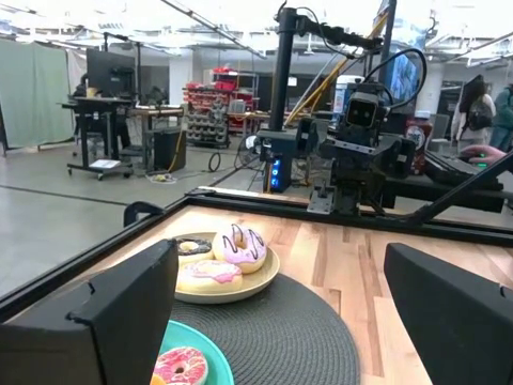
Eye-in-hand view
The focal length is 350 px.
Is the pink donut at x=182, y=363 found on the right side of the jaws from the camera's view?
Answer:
No.
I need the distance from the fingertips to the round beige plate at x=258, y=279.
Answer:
318 millimetres.
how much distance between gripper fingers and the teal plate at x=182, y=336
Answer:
247 millimetres.
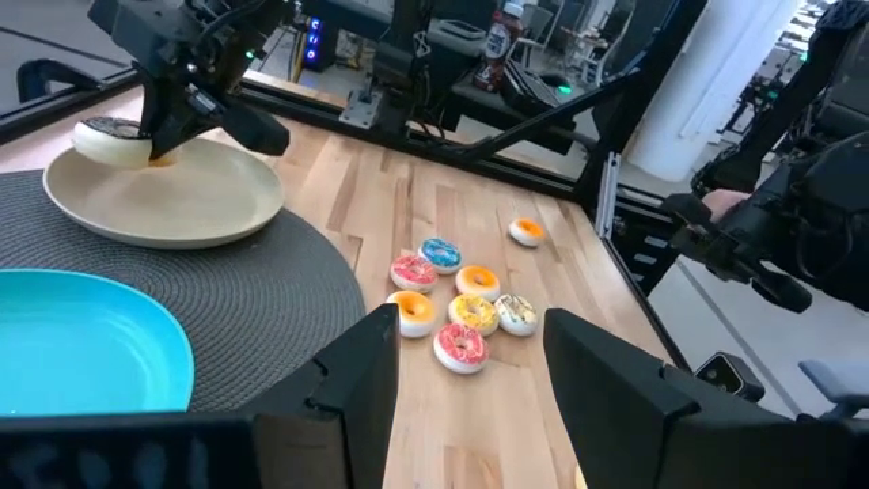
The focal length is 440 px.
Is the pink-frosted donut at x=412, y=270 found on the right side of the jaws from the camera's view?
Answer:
No.
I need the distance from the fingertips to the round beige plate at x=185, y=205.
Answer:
409 millimetres.
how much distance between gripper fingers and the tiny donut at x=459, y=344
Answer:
267 millimetres.
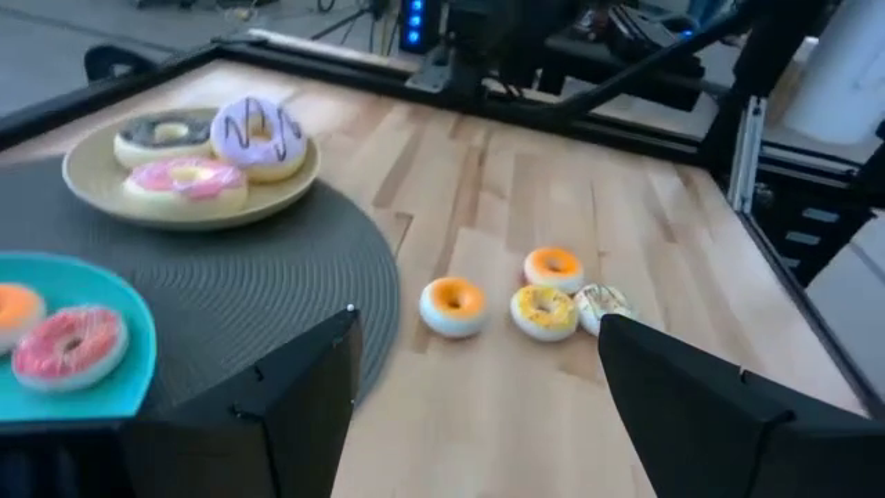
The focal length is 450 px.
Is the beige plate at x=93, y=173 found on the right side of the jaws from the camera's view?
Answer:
No.
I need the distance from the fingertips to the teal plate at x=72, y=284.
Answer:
281 millimetres.
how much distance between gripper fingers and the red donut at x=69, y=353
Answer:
234 millimetres.
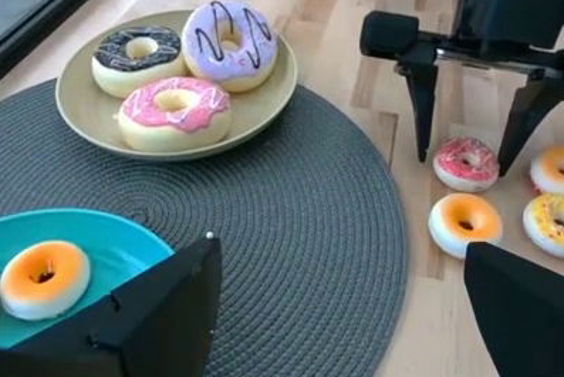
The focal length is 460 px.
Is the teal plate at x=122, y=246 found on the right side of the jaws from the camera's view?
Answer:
No.
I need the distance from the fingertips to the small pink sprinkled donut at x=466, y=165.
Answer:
254 millimetres.
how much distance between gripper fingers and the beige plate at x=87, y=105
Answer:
338 millimetres.
